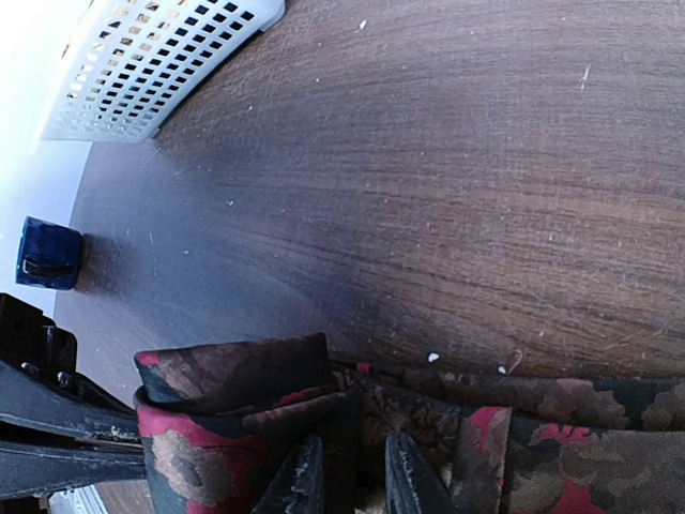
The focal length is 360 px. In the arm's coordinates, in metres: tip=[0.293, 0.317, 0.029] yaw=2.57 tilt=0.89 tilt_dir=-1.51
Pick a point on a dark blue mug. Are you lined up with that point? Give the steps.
Dark blue mug: at (48, 261)
Where the gripper would land if lowered straight down: (378, 441)
Gap right in the image ≈ -0.425 m
Gap up in the image ≈ 0.118 m
Image right, in the arm's axes = (cos(yaw), sin(yaw)) = (cos(2.57), sin(2.57)) = (-0.841, 0.541)
Image up, in the arm's axes = (-sin(yaw), cos(yaw)) = (-0.541, -0.841)
Move = gap right · image right + gap up · image up = -0.425 · (-0.841, 0.541) + 0.118 · (-0.541, -0.841) = (0.294, -0.329) m
New position = tip + move = (0.293, 0.317) + (0.294, -0.329) = (0.587, -0.012) m
Length of the move = √(0.294² + (-0.329)²) = 0.441 m
Lined up (within 0.02 m)? 0.441 ≥ 0.02, so no
